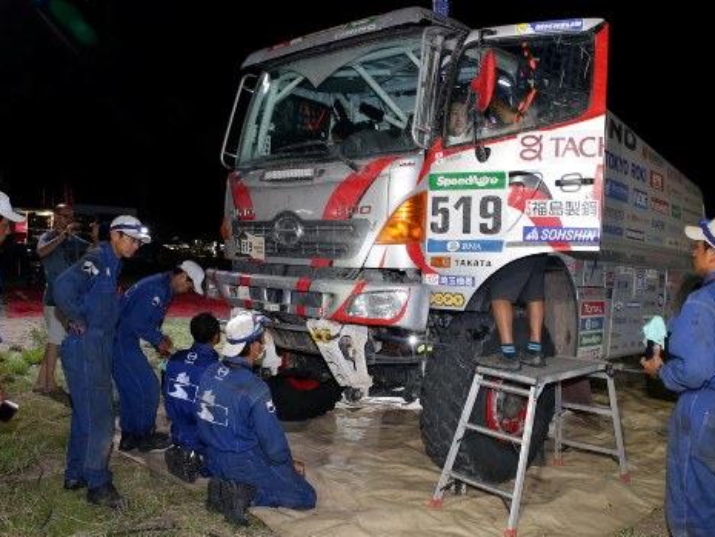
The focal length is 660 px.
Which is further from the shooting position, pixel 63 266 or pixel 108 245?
pixel 63 266

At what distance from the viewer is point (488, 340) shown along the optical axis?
14.7 feet

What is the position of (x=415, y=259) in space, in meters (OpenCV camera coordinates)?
(0.39, -0.06, 4.40)

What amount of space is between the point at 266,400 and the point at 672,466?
7.15ft

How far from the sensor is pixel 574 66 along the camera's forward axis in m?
4.29

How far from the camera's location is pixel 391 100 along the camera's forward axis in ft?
15.4

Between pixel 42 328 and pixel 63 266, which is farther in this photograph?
pixel 42 328

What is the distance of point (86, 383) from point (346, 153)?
2309 mm

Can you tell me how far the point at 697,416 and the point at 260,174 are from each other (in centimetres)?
349

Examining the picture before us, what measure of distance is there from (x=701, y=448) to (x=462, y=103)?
253 cm

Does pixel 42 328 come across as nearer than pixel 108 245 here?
No

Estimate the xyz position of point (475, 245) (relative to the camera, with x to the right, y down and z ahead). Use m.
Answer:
(0.77, -0.15, 4.30)

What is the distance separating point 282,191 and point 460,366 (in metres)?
1.89

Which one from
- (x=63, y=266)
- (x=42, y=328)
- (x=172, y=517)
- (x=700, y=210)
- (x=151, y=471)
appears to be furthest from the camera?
(x=42, y=328)

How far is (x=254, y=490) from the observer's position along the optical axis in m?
3.97

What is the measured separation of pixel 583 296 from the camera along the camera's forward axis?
5.00 m

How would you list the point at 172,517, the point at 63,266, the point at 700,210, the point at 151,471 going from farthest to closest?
the point at 700,210 → the point at 63,266 → the point at 151,471 → the point at 172,517

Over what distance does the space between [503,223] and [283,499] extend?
2213mm

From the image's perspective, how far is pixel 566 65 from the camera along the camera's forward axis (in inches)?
170

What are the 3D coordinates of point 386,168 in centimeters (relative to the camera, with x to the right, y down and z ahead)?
(20, -67, 444)

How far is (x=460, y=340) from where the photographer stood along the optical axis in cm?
442

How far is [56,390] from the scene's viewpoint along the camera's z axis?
21.6 feet

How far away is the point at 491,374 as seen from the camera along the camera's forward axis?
3992 mm
